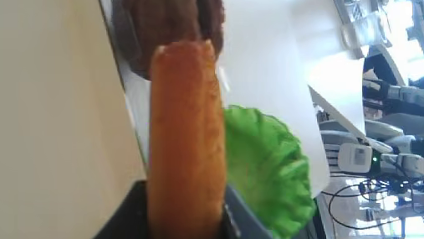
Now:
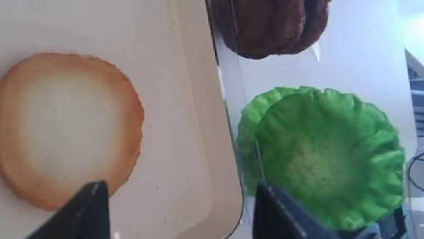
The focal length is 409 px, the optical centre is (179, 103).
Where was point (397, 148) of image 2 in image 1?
[300, 156]
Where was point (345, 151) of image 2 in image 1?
[255, 167]
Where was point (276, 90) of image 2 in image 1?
hidden
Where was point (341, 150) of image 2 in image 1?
[251, 166]
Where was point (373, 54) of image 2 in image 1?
[280, 87]
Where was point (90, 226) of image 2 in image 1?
on the gripper
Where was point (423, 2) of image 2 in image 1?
[322, 47]
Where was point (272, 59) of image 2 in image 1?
hidden
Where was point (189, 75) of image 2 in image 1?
[92, 101]
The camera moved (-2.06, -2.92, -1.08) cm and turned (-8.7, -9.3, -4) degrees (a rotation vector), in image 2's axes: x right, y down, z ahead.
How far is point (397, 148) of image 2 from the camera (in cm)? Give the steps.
In image 1: (300, 156)
Lens distortion: small
Corrected for the turn = (300, 156) rotated by (8.7, 9.3, 4) degrees = (373, 106)
Parallax in y = 106 - 148 = -42 px
Pixels from centre = 106 - 103 = 3 px
Depth = (focal length * move down - pixels from centre * move ahead) / parallax = (409 * (-2.92) - 3 * (-1.08)) / (-42) = (-1194.28 - (-3.24)) / (-42) = -1191.04 / (-42) = 28.4 cm
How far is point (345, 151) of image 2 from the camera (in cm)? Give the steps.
In image 1: (255, 167)
Lens distortion: small
Corrected for the turn = (255, 167) rotated by (8.7, 9.3, 4) degrees = (322, 113)
Parallax in y = 113 - 151 = -38 px
Pixels from centre = 113 - 103 = 10 px
Depth = (focal length * move down - pixels from centre * move ahead) / parallax = (409 * (-2.92) - 10 * (-1.08)) / (-38) = (-1194.28 - (-10.8)) / (-38) = -1183.48 / (-38) = 31.1 cm
